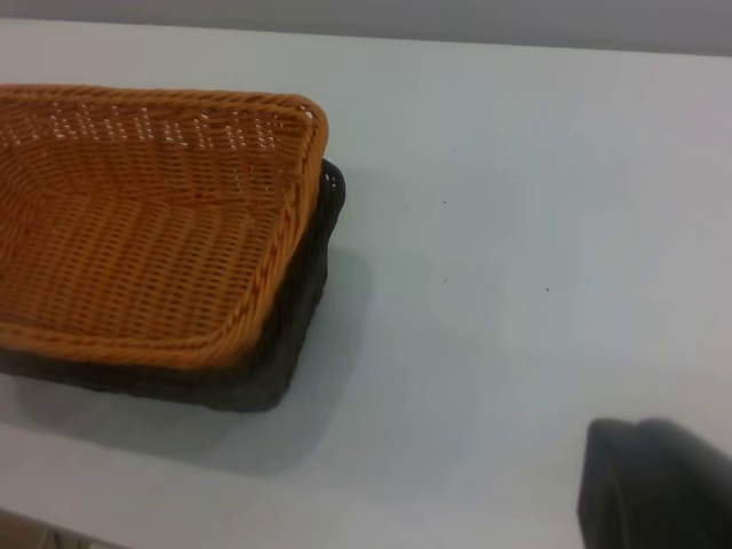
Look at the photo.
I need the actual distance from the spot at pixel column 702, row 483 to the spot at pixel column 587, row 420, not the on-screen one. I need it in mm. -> About 310mm
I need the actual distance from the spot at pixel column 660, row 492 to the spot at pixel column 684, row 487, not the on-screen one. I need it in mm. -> About 5mm
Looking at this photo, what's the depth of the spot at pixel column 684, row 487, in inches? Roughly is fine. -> About 4in
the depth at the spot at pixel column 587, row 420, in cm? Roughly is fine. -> About 40cm
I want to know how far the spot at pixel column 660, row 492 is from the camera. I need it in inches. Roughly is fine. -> About 4in
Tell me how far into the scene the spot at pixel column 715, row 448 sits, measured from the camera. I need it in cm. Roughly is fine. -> About 38cm
